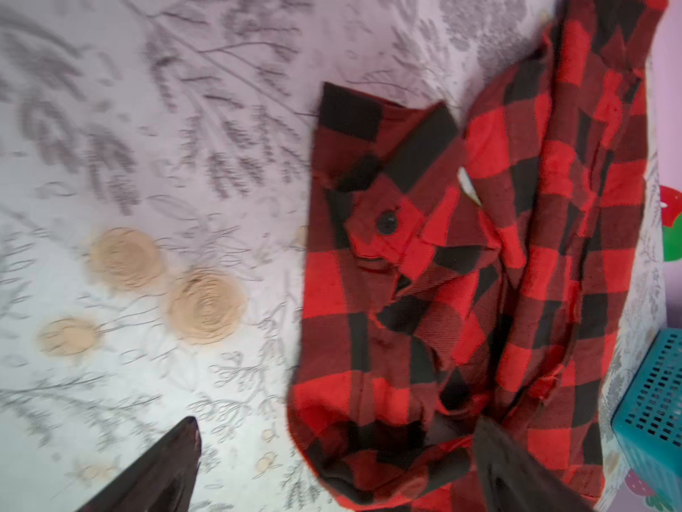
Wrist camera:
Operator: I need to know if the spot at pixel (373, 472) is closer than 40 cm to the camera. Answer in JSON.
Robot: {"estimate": true}
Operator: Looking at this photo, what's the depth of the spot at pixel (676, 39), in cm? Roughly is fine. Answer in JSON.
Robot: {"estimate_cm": 30}
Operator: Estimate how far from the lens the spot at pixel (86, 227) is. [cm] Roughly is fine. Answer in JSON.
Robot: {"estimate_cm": 12}
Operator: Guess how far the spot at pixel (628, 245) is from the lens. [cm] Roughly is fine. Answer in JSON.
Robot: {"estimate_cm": 29}
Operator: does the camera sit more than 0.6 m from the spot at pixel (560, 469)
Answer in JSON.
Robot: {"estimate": false}
